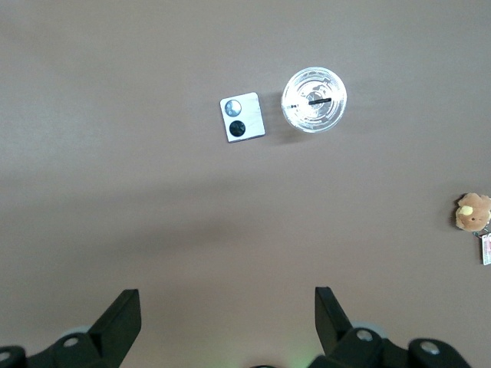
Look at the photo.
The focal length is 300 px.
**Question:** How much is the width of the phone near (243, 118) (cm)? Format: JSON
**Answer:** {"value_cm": 7.4}

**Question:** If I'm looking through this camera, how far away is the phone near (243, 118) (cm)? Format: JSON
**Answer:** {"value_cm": 58.8}

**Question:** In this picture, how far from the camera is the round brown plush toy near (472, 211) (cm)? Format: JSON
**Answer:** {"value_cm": 58.8}

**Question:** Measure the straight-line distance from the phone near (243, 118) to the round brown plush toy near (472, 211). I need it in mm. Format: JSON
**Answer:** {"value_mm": 494}

